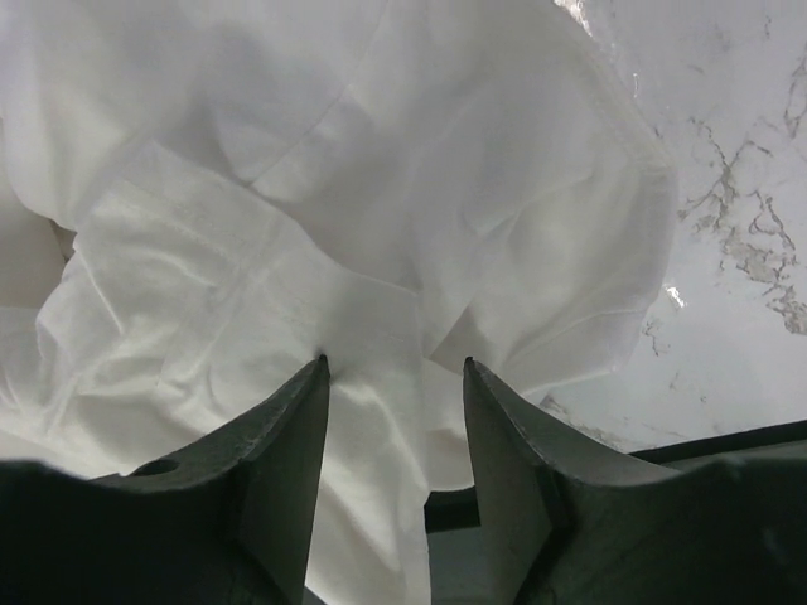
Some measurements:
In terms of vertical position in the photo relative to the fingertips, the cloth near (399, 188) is further up.
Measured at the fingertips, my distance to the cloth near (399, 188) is 2 in.
